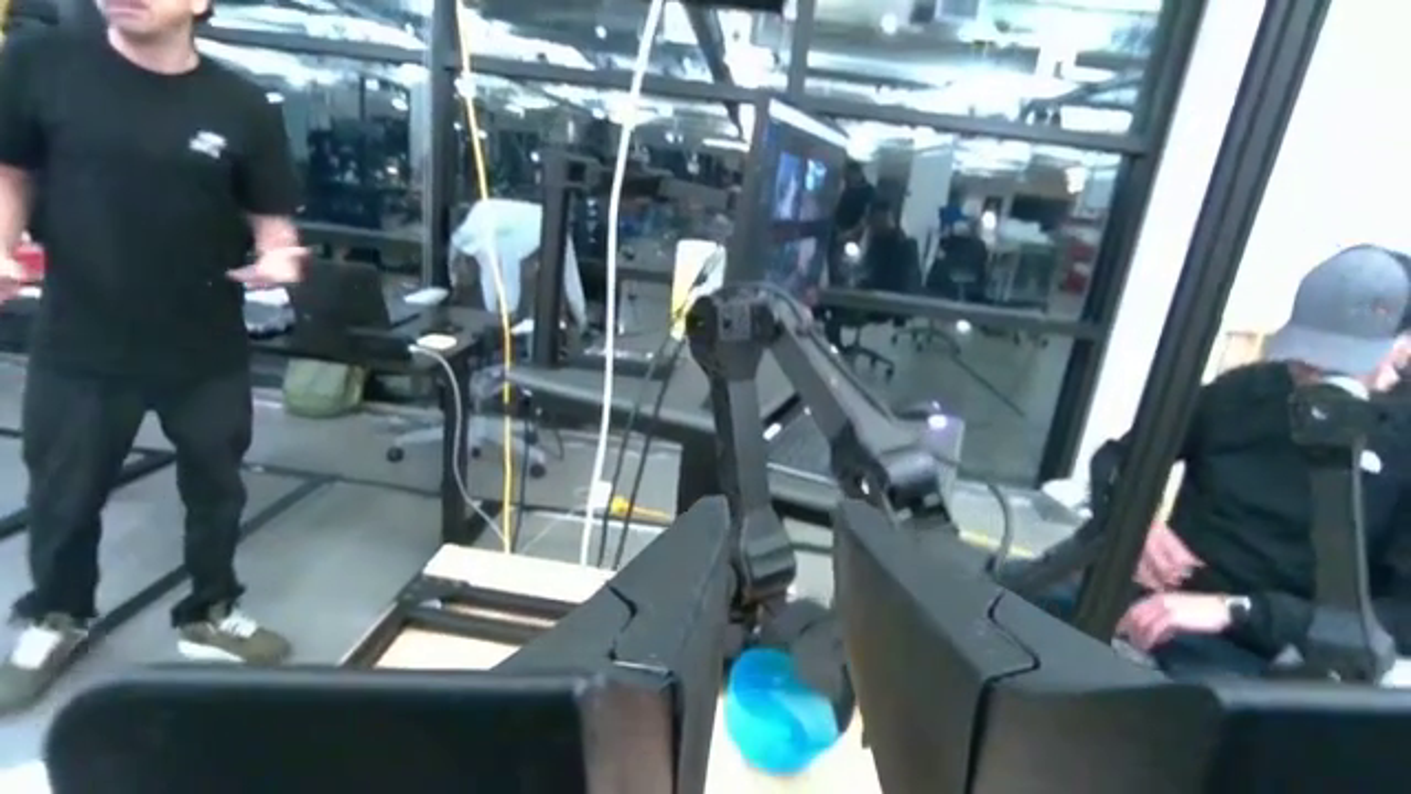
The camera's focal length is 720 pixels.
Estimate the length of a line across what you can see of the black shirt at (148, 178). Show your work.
Actual span ≈ 64.3 cm
Edge pixels: (148, 71), (148, 376)
Span in pixels = 376 - 71 = 305 px
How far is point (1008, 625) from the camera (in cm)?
6.7
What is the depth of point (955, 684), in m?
0.064
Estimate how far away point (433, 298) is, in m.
2.887
